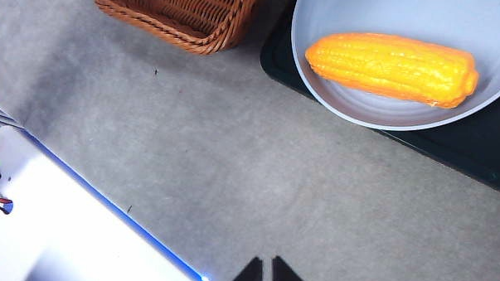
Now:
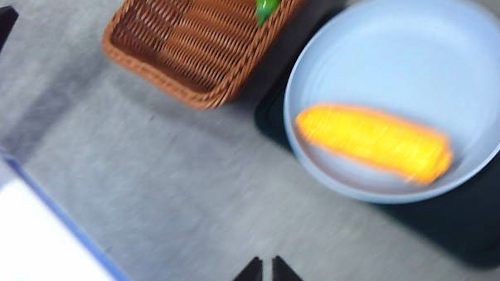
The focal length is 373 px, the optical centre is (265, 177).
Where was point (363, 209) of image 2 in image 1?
[384, 143]
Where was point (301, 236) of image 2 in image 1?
[321, 177]
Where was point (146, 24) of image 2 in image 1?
out of view
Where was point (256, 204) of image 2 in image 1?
[272, 149]
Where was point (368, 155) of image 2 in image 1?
[387, 83]
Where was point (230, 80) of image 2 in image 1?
[230, 20]
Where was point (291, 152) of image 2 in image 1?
[303, 91]
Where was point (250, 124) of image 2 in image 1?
[258, 67]
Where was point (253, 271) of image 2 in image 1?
on the gripper
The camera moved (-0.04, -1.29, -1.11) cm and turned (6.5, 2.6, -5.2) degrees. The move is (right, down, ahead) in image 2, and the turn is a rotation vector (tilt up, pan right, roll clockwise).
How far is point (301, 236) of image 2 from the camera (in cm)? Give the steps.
In image 1: (321, 177)
Lens distortion: small
Without the rotation = (321, 177) rotated by (-6.5, -2.6, 5.2) degrees = (302, 224)
Parallax in y = 224 − 236 = -12 px
Pixels from centre = 224 − 177 = 47 px
Depth = (focal length × move down − pixels from centre × move ahead) ÷ parallax = (373 × (-1.29) − 47 × (-1.11)) ÷ (-12) = (-481.17 − (-52.17)) ÷ (-12) = -429 ÷ (-12) = 35.8 cm
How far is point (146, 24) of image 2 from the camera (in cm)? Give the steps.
In image 1: out of view, so can't triangulate
Estimated depth ≈ 45.2 cm
